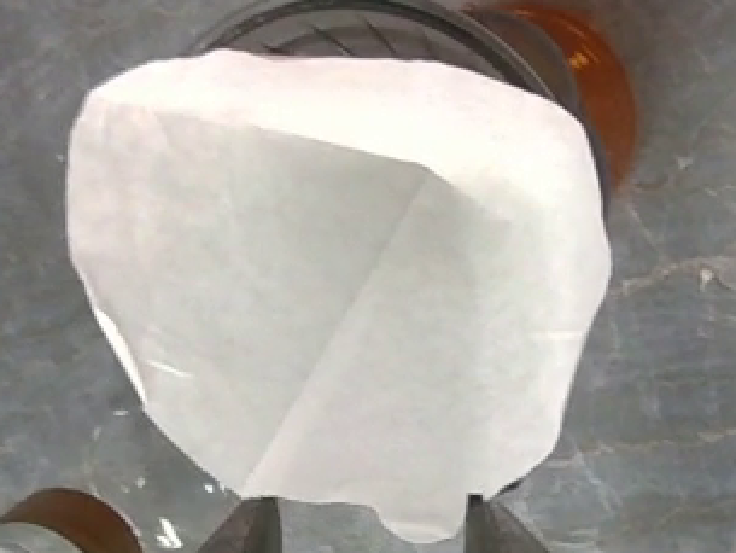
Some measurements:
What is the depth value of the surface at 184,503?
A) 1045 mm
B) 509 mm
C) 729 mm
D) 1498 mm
B
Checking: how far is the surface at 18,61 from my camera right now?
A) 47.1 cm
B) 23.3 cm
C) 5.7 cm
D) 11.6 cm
A
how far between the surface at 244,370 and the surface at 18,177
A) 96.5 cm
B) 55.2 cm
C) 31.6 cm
C
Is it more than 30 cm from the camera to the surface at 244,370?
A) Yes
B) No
B
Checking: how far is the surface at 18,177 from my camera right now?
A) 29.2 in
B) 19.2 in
B
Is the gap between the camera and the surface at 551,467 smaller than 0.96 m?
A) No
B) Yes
B
